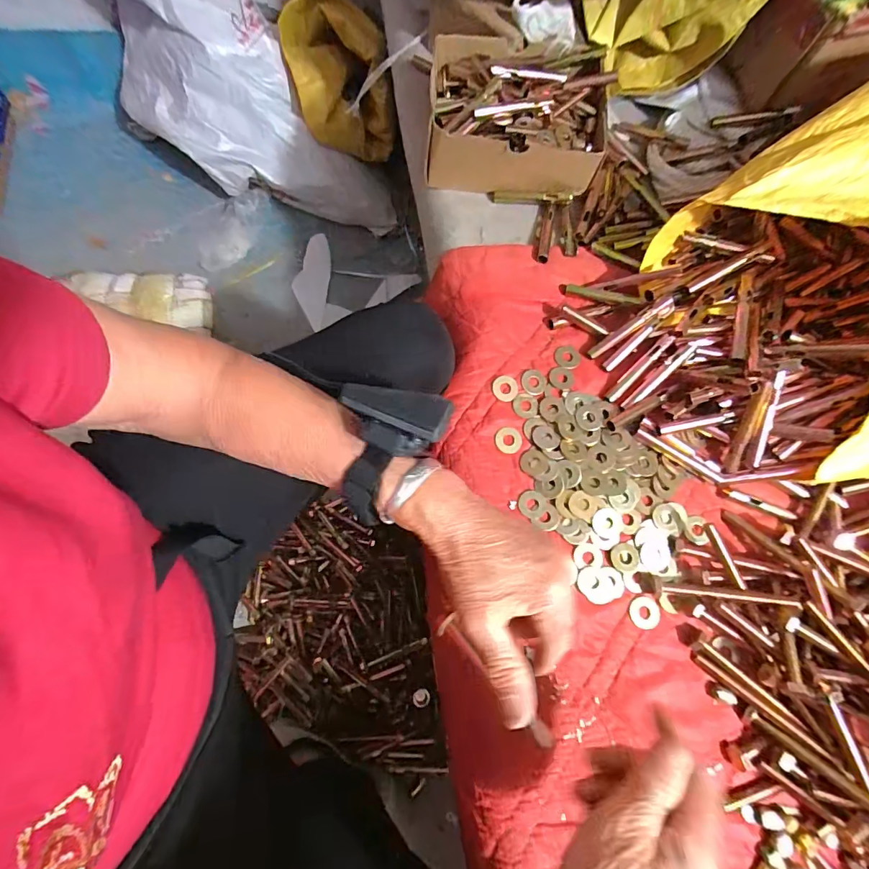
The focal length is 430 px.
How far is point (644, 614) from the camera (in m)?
0.35
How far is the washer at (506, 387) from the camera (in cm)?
40.6
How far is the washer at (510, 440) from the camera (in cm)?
39.2
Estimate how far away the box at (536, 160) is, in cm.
48.7
